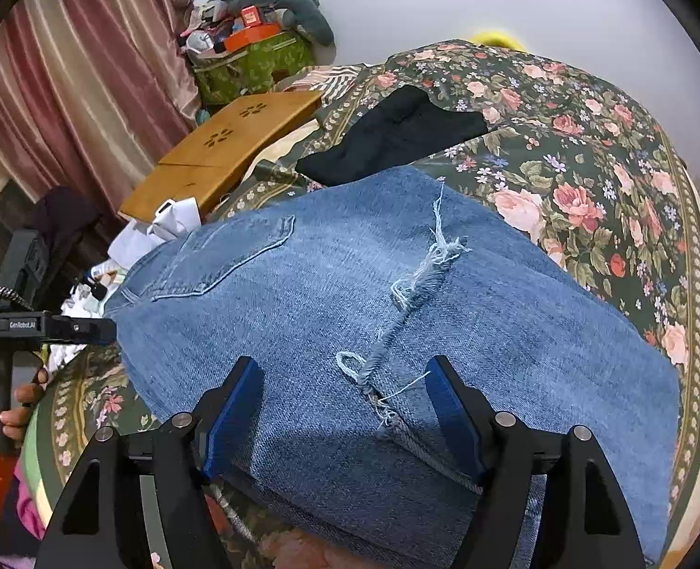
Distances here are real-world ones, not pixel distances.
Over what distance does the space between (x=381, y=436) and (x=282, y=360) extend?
5.5cm

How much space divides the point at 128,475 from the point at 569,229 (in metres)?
0.32

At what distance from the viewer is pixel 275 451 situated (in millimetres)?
101

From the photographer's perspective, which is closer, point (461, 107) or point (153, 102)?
point (461, 107)

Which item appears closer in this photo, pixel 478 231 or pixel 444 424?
pixel 444 424

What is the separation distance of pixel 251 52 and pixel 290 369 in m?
1.45

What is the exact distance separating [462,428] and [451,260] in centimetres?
10.8

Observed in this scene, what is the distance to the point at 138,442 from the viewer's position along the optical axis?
59 mm

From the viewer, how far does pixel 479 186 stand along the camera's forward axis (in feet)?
0.75

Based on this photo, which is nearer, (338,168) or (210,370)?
(210,370)

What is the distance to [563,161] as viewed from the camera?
22.8 cm

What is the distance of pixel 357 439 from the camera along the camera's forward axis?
0.10 metres

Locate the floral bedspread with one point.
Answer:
[595,168]

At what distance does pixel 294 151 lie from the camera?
42.5 centimetres

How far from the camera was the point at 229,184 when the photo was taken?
48.3 cm

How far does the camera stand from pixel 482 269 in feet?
0.52

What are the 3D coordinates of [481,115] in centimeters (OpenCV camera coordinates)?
(21.9, -27.7, 38.0)

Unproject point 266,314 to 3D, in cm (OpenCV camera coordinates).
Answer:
(-4.3, 1.5, 14.4)
